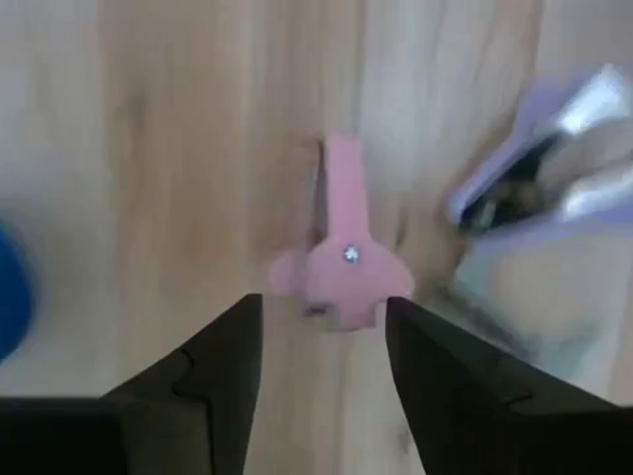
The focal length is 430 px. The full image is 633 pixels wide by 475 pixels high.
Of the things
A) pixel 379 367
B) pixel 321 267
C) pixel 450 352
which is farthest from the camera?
pixel 379 367

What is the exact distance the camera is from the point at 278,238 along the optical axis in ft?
0.45

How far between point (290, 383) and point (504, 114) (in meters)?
0.11

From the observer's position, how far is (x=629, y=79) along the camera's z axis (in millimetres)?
140

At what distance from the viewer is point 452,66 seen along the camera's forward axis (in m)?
0.13

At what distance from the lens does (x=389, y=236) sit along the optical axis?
0.14m

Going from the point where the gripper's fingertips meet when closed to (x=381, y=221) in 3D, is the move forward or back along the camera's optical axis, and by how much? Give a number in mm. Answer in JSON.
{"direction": "forward", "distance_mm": 30}

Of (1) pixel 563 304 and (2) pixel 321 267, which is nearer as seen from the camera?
(2) pixel 321 267

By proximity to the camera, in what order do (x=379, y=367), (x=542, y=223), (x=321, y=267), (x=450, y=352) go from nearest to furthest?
(x=450, y=352) < (x=321, y=267) < (x=542, y=223) < (x=379, y=367)

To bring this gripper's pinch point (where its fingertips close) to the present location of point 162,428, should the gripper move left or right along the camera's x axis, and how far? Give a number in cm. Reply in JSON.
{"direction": "left", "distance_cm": 1.8}

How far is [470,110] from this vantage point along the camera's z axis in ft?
0.45

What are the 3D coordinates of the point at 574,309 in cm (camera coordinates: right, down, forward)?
(8.8, 2.5, 15.4)

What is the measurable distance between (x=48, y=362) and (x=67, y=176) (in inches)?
2.45

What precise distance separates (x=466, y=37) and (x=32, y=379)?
0.574 ft

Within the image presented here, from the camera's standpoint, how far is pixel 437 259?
0.473 ft

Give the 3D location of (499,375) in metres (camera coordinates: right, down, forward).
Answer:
(0.028, 0.021, 0.068)

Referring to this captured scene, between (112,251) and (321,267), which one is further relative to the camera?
(112,251)

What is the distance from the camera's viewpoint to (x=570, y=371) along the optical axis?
159mm

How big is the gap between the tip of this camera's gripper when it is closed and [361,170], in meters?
0.04

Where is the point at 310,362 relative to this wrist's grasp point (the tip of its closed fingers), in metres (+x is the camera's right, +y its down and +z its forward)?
(-0.005, 0.023, 0.037)

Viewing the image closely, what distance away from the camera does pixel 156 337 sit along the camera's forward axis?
13.8cm

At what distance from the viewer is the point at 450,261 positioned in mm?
145

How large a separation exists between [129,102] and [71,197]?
0.03m

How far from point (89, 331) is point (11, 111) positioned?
7.1cm

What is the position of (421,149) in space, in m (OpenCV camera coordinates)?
(0.032, -0.027, 0.136)

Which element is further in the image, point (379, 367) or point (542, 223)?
point (379, 367)

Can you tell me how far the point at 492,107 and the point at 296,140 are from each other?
6.1 centimetres
